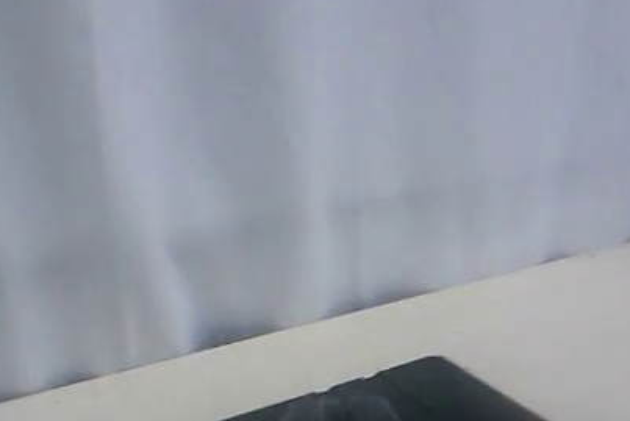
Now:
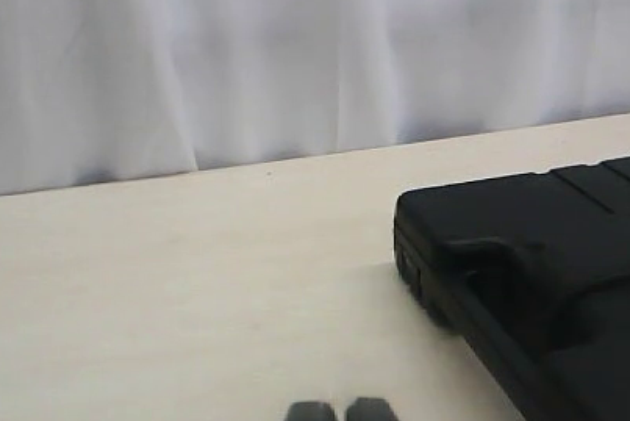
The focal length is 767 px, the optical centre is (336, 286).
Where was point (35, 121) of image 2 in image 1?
out of view
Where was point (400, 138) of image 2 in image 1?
[195, 344]
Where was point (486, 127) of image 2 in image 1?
[276, 324]
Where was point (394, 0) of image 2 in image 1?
[171, 223]
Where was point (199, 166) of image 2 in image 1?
out of view
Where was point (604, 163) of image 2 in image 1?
[380, 374]
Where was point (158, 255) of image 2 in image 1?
out of view
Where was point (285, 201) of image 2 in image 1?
out of view
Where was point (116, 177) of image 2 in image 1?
out of view
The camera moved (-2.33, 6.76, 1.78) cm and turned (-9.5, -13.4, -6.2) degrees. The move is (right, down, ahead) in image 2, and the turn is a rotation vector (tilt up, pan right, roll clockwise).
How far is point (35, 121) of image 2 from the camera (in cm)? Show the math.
Match in image 1: out of view, so can't triangulate
Depth: about 62.5 cm
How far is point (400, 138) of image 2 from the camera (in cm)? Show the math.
Match in image 1: (195, 344)
Lens distortion: small
Without the rotation = (195, 344) rotated by (9.5, 13.4, 6.2) degrees = (377, 211)
Disparity in y = 211 - 138 = 73 px
Pixels from centre = 211 - 286 = -75 px
Depth = (focal length * move down - pixels from centre * move ahead) / disparity = (767 * 6.76 - (-75) * 1.78) / 73 = (5184.92 - (-133.5)) / 73 = 5318.42 / 73 = 72.9 cm
